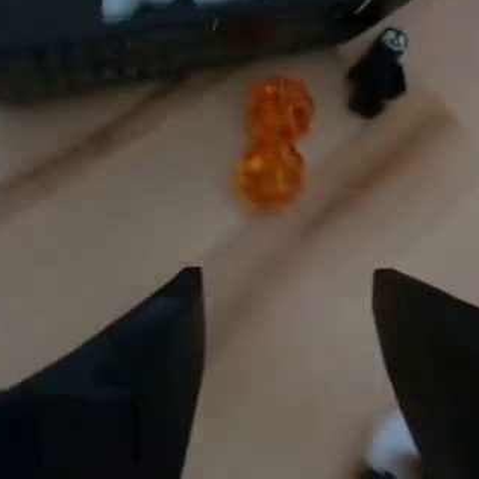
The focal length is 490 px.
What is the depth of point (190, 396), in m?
0.084
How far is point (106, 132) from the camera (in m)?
0.157
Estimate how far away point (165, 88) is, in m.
0.166
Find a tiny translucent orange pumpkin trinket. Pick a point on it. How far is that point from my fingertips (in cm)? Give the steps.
Where the fingertips would meet: at (300, 296), depth: about 11.0 cm
Tiny translucent orange pumpkin trinket: at (270, 176), depth: about 15.7 cm
Forward = object depth - fingertip depth = 15.7 - 11.0 = 4.7 cm
Right of the fingertips: about -0.5 cm
Down from the fingertips: about -3.0 cm
Distance = sqrt(forward^2 + right^2 + down^2) = sqrt(4.7^2 + (-0.5)^2 + (-3.0)^2) = 5.6 cm
